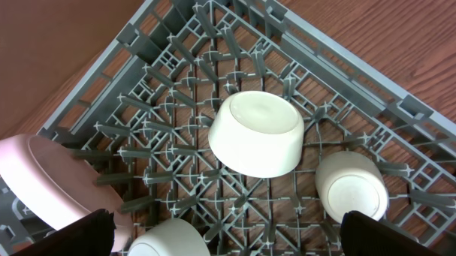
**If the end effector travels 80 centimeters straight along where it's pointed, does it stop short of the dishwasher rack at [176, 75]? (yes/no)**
No

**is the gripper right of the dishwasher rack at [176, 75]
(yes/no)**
Yes

